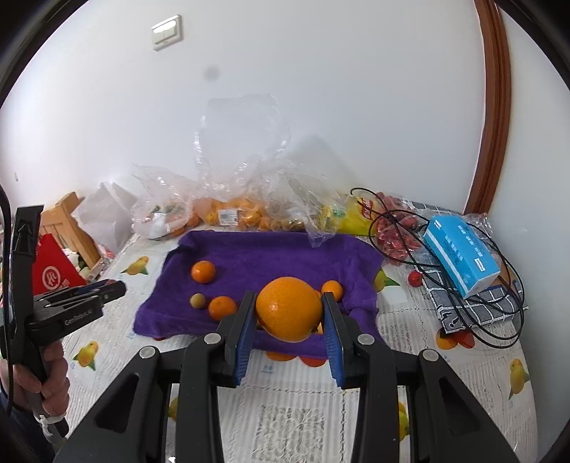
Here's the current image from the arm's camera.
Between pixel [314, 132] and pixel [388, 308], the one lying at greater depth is pixel [314, 132].
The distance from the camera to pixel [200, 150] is 28.7 centimeters.
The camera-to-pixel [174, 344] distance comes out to 27.5 centimeters.
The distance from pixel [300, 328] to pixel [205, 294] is 29.3 centimeters.
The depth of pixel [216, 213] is 49.2 centimeters.
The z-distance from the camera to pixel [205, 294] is 34.7 centimeters.
